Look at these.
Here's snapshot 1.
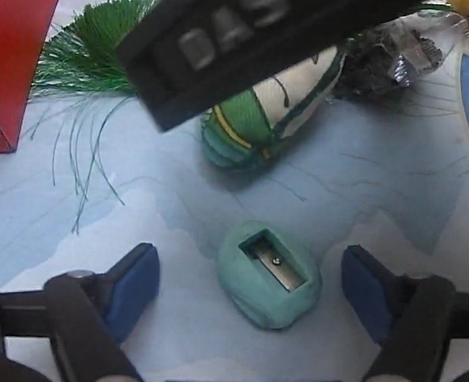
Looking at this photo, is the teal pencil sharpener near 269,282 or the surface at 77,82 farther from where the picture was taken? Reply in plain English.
The surface at 77,82.

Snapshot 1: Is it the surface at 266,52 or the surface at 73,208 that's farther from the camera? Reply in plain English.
It's the surface at 73,208.

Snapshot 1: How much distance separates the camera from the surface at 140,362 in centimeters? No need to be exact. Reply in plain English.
Around 15 cm.

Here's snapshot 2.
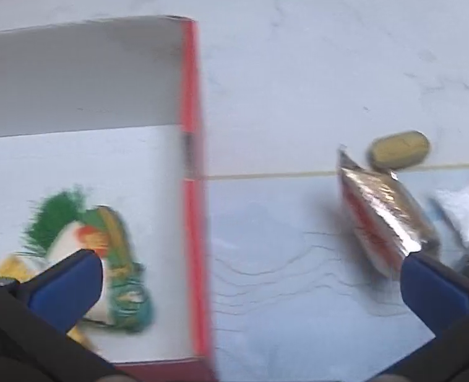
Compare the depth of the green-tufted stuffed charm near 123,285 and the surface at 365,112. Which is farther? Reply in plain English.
The surface at 365,112 is further away.

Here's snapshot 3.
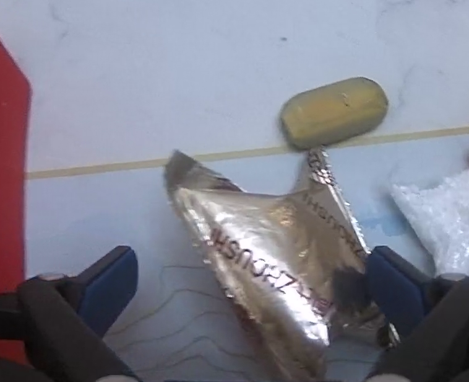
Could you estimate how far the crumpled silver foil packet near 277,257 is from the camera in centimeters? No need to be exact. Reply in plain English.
Roughly 14 cm from the viewpoint.

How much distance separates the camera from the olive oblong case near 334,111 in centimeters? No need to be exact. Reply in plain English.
It's roughly 21 cm from the lens.

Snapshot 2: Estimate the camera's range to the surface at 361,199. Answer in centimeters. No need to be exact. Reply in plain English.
It's roughly 28 cm from the lens.

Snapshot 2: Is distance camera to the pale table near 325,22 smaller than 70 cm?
Yes

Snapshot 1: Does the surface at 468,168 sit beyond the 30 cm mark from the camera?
No

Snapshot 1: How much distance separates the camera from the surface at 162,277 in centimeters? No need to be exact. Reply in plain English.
That's 17 cm.

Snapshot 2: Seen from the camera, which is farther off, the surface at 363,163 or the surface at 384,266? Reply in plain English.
The surface at 363,163, by depth.

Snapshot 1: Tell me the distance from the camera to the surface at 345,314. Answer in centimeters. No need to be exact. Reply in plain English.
17 cm, roughly.

